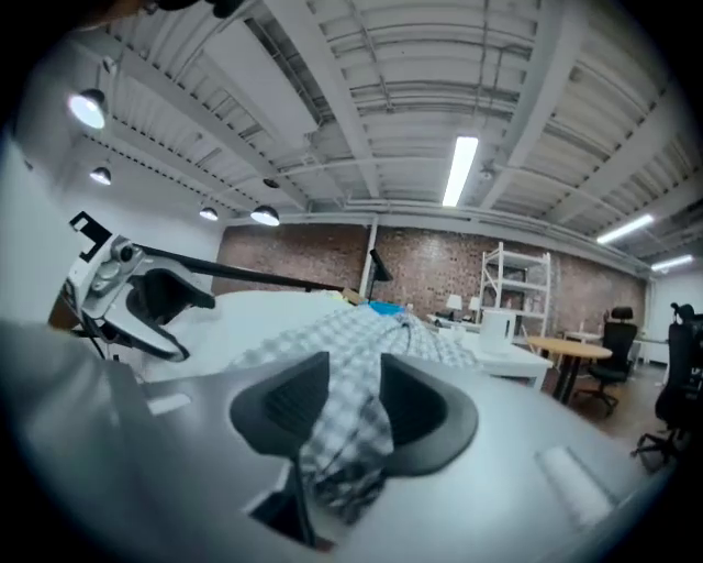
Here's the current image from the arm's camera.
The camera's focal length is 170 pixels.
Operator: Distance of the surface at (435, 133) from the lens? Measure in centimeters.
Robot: It's about 152.9 cm away.
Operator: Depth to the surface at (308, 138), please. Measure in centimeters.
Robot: I'd estimate 170.2 cm.
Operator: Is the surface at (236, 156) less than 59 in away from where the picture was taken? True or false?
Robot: False.
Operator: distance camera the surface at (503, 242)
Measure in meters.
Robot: Close to 2.448 m.
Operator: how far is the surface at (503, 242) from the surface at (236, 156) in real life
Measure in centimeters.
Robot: The distance is about 490.3 cm.
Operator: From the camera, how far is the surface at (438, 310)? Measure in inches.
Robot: The surface at (438, 310) sits about 105.4 in away.
